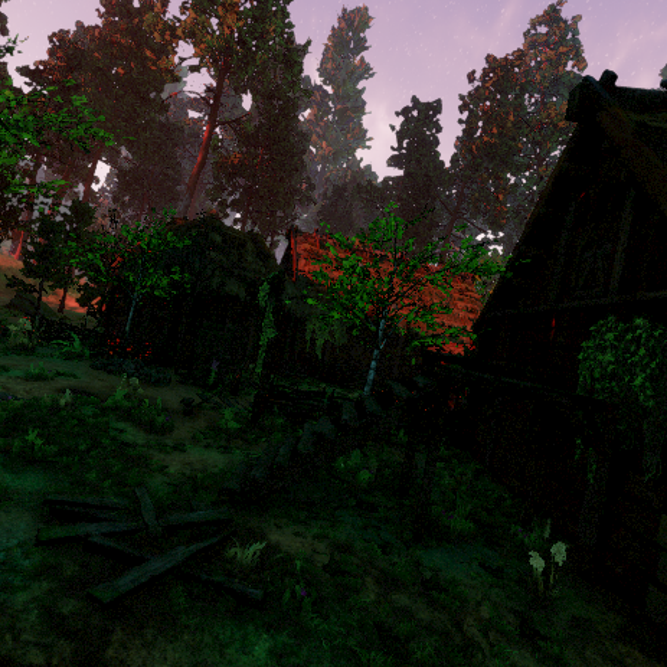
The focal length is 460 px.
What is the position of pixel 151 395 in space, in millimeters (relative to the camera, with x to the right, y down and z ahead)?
(-4730, 1593, 11817)

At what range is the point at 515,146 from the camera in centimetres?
6073

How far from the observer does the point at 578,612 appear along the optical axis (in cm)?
523

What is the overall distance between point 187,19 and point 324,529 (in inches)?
2309

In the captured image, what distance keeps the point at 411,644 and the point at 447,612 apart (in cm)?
65

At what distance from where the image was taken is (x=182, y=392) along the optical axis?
42.9 feet

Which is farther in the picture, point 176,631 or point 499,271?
point 499,271

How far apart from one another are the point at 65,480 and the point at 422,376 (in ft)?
16.5

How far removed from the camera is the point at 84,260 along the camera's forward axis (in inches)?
600

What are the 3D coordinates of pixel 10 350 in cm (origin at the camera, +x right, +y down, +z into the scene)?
(-1024, 53, 1414)

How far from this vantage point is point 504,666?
4262 millimetres

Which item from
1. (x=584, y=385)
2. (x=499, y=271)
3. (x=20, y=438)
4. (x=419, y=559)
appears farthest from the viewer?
(x=499, y=271)

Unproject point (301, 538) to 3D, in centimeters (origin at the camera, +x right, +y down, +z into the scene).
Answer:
(-38, 238, 546)

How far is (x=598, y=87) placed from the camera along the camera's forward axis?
8.45 metres

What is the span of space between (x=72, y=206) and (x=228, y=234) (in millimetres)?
21759

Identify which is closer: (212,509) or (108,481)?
(212,509)

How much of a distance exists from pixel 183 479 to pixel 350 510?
2399 mm

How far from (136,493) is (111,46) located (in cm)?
6699

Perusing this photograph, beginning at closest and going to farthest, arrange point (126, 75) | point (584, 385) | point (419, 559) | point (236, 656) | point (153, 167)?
point (236, 656), point (419, 559), point (584, 385), point (126, 75), point (153, 167)

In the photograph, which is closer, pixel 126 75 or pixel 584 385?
pixel 584 385

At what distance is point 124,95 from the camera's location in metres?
54.3

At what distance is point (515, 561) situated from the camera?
6.14 meters

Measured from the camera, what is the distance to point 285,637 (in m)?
3.89
